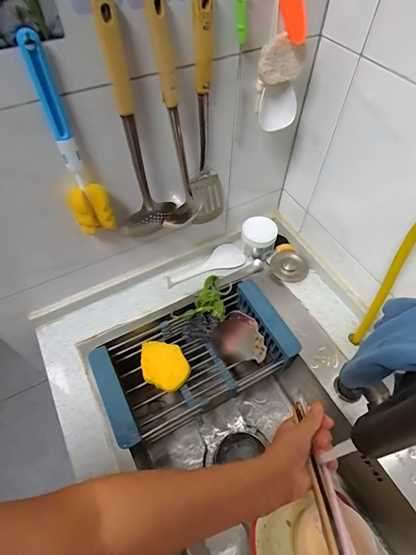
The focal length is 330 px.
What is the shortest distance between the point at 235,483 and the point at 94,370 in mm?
372

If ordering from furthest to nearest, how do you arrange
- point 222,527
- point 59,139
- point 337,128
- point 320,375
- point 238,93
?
point 320,375
point 337,128
point 238,93
point 59,139
point 222,527

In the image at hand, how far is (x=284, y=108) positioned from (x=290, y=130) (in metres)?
0.106

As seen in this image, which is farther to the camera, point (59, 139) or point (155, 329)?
point (155, 329)

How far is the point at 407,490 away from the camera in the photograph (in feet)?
1.717

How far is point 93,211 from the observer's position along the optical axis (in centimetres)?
48.9

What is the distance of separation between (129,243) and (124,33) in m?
0.353

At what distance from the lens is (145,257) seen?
0.695 meters

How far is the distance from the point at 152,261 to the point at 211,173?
0.745 feet

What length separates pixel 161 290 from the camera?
71.9cm

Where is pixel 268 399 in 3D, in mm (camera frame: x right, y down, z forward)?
(141, 285, 765)

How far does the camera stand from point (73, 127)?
420mm

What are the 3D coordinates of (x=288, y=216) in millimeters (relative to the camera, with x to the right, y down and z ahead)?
(194, -147, 787)

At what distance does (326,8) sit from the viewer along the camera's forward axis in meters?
0.478

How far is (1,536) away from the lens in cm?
23.1

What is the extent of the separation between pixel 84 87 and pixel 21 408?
1386mm

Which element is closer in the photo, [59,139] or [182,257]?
[59,139]

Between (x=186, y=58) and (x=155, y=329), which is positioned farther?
(x=155, y=329)

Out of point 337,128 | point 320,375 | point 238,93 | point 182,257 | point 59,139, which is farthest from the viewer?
point 182,257

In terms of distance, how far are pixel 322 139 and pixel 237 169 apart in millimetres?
161

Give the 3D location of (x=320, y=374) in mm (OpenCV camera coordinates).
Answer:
(216, 185, 629)

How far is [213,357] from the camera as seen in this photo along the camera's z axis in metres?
0.722

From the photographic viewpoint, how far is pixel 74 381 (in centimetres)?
60.1
